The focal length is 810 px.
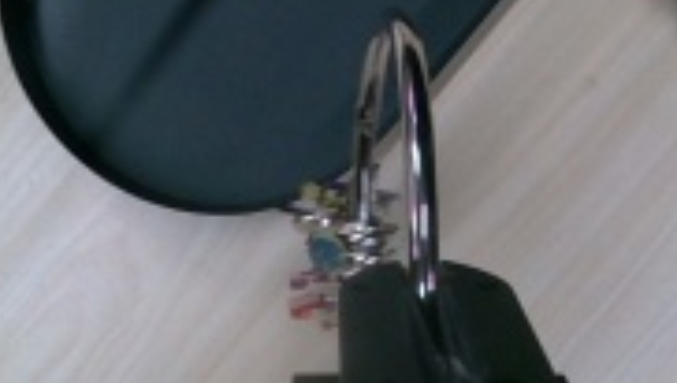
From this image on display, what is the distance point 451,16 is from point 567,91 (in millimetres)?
55

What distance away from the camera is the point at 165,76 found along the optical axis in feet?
1.044

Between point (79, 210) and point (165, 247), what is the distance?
3.6cm

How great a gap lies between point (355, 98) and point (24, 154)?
132 mm

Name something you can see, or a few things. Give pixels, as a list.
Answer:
- ring (399,146)

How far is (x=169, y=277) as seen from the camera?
1.059 ft

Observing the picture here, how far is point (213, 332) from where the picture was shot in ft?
1.066

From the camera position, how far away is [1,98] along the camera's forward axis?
0.317m

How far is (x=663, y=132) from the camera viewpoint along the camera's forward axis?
330mm

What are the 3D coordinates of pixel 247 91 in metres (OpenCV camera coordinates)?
(-0.035, -0.038, 0.320)

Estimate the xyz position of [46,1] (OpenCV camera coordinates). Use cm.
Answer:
(-11.1, -7.1, 31.5)

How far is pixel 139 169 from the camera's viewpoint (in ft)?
1.047

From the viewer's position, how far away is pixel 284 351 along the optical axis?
0.326 meters

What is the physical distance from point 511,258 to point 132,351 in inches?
6.29

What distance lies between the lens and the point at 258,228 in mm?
324
